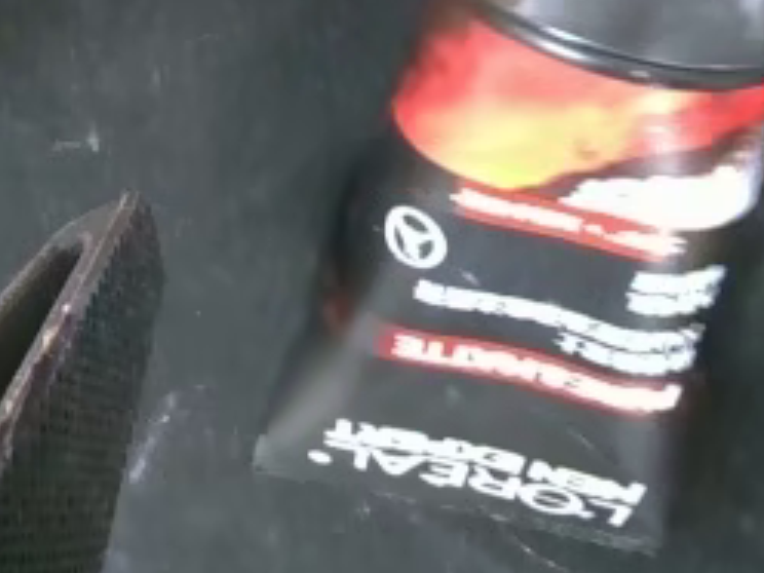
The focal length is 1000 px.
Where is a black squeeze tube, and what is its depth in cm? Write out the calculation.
Pixel: (559, 183)
Edge pixels: (398, 93), (751, 204)
Size in the image = √((751 - 398)² + (204 - 93)²) = 370 px
Real size ≈ 4.9 cm
Depth = focal length · real size / size in the image = 1000 · 4.9 / 370 = 13.2 cm
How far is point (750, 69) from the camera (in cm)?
11.8
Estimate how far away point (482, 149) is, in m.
0.125
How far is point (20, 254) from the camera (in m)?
0.175
